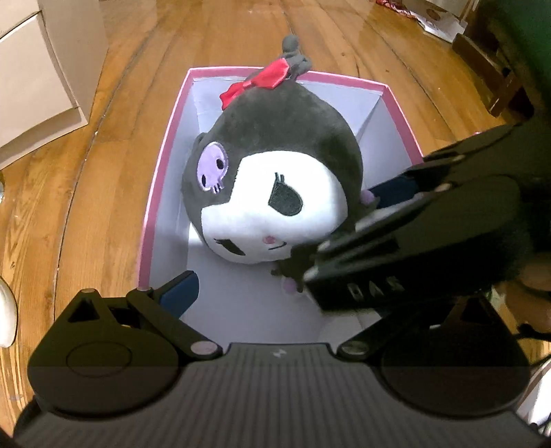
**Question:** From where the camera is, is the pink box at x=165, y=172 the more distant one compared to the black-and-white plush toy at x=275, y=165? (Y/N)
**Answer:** Y

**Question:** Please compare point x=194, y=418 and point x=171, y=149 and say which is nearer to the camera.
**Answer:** From the camera's viewpoint, the closer of point x=194, y=418 and point x=171, y=149 is point x=194, y=418.

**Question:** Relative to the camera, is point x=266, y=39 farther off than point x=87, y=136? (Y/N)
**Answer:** Y

